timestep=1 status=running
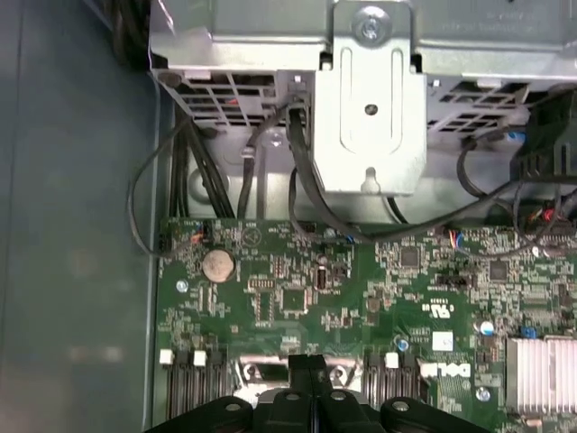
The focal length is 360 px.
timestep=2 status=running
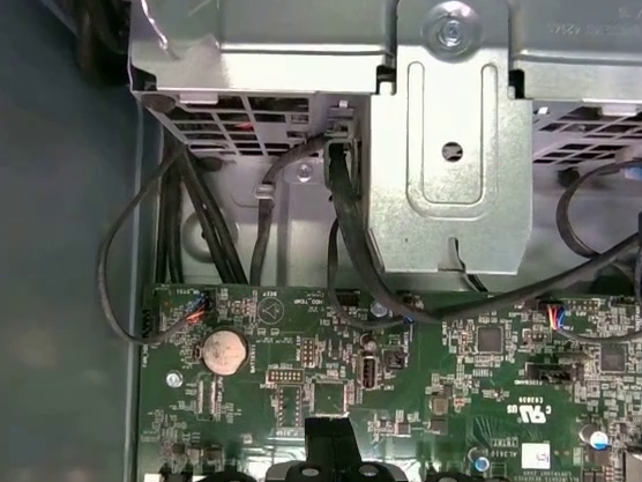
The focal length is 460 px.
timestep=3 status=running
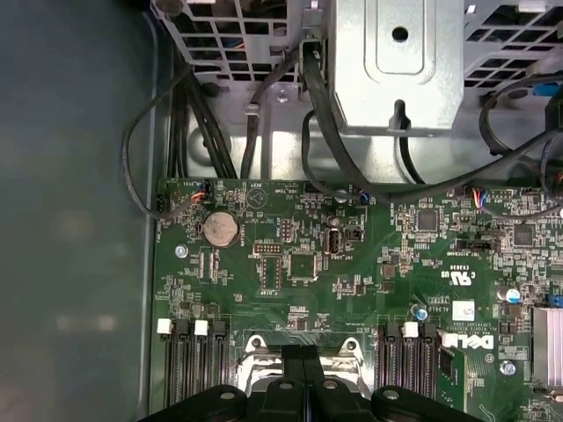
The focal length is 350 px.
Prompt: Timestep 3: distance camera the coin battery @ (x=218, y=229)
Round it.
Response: 20 cm

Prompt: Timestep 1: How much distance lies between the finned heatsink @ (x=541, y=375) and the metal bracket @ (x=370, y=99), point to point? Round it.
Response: 20 cm

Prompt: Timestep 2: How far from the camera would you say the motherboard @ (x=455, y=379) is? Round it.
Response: 21 cm

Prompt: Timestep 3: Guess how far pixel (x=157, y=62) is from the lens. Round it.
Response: 21 cm

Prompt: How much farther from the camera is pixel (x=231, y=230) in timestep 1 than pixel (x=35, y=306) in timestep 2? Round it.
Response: 11 cm

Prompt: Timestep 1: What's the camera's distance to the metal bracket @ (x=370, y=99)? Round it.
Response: 15 cm

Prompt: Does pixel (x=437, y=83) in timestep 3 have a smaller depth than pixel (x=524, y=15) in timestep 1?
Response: Yes

